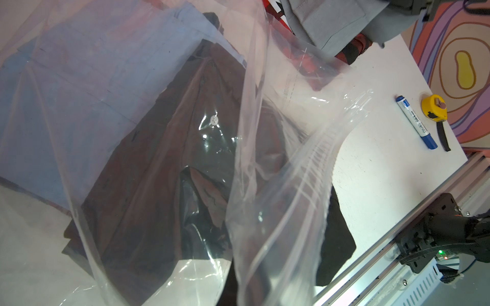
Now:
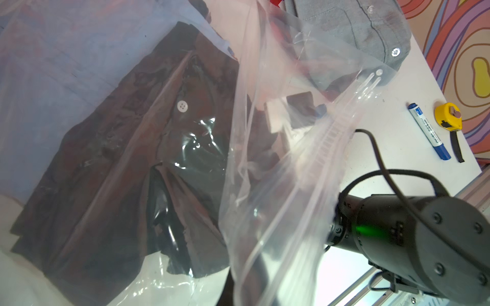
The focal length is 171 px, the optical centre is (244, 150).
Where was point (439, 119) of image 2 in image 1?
[426, 111]
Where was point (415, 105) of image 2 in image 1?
[402, 97]
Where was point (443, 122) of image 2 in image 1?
[430, 113]
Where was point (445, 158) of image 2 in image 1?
[432, 148]
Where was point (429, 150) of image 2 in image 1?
[417, 140]
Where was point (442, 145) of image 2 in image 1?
[429, 135]
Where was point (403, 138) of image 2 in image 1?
[392, 129]
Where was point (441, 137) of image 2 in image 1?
[428, 127]
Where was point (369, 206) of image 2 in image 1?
moved
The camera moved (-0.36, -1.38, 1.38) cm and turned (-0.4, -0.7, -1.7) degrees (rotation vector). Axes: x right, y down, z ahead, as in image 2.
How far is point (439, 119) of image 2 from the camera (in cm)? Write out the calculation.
In image 1: (426, 111)
Lens distortion: small
Without the rotation = (426, 111) rotated by (0.4, 0.7, 1.7) degrees = (432, 115)
Parallax in x = 432 - 439 = -7 px, too small to triangulate
Depth by eye: about 41.9 cm
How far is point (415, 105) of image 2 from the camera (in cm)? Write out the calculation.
In image 1: (402, 97)
Lens distortion: small
Without the rotation = (402, 97) rotated by (0.4, 0.7, 1.7) degrees = (408, 100)
Parallax in x = 408 - 415 = -7 px, too small to triangulate
Depth by eye: about 40.0 cm
